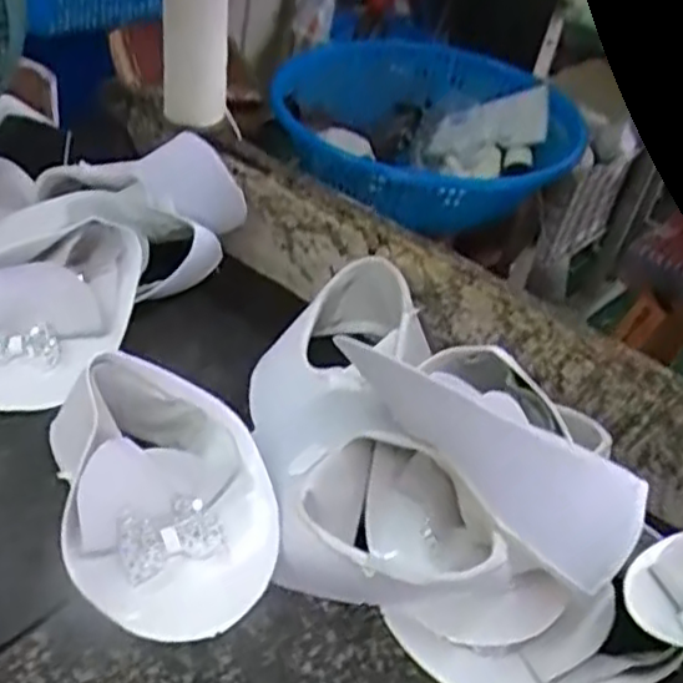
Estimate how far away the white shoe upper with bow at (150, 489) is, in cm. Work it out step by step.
Edge pixels: (159, 367), (161, 643)
True size ~ 15.4 cm
Size in pixels = sqrt((161 - 159)**2 + (643 - 367)**2) = 276 px
Focal length ~ 830 px
Distance = focal length * true size / size in pixels = 830 * 15.4 / 276 = 46.3 cm
